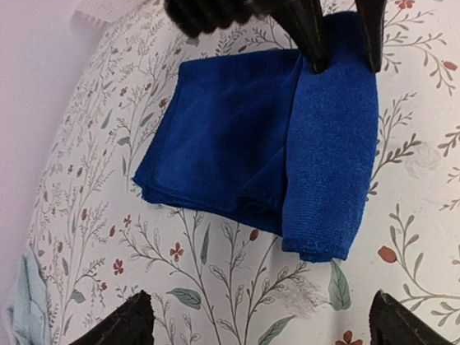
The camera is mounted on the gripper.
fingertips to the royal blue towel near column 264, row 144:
117 mm
